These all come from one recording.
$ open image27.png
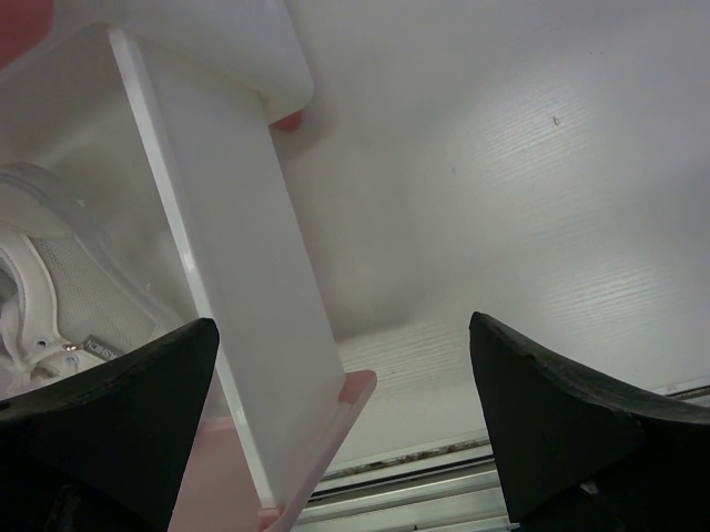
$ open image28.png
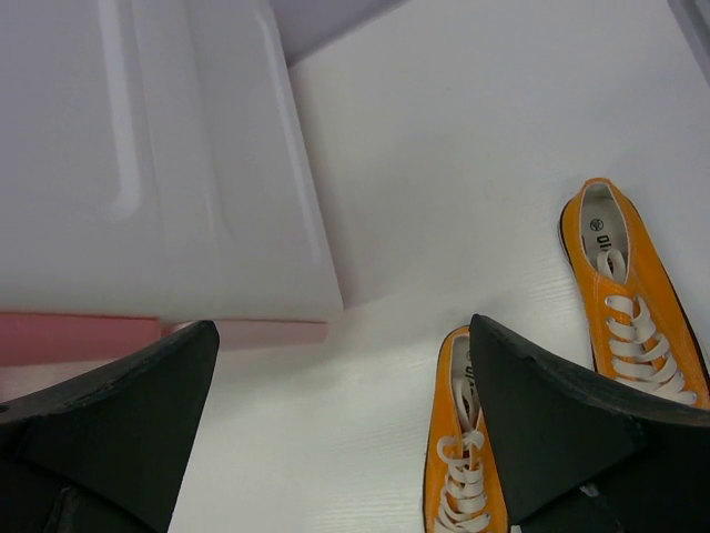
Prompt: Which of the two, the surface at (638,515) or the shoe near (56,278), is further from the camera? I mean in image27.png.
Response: The shoe near (56,278) lies farther out.

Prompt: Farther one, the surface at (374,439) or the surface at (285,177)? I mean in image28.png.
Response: The surface at (374,439), I'd say.

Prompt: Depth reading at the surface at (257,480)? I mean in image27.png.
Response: The camera is 8.2 inches from the surface at (257,480).

